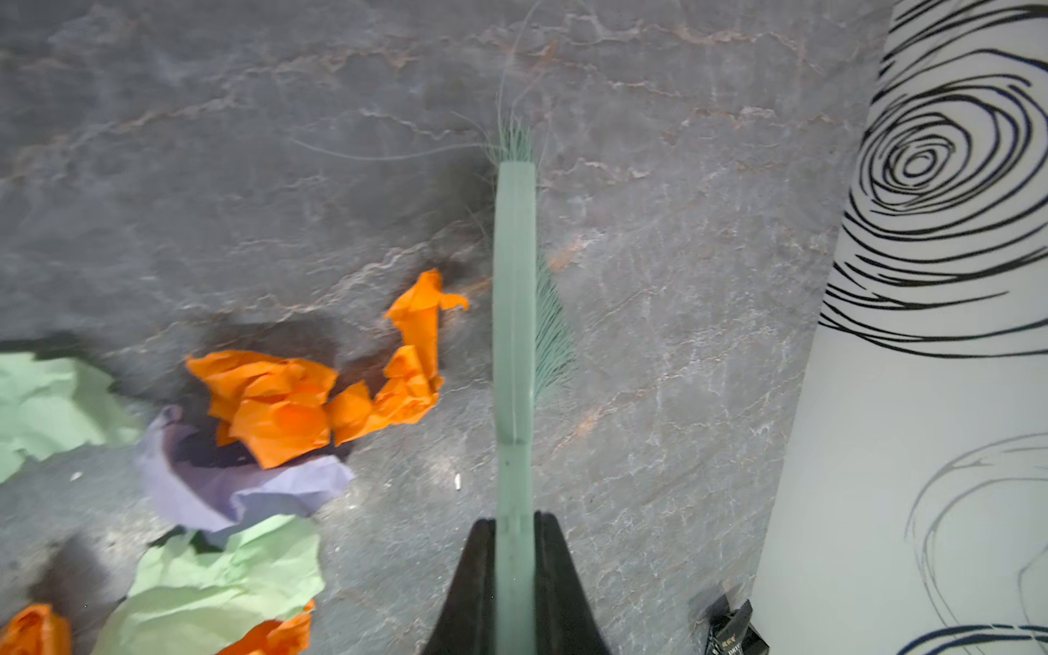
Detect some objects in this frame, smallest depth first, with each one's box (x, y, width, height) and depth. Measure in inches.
- crumpled purple paper: [136, 406, 217, 127], 4.9 in
- crumpled orange paper: [187, 269, 282, 199], 5.2 in
- crumpled light green paper: [92, 515, 232, 140], 5.9 in

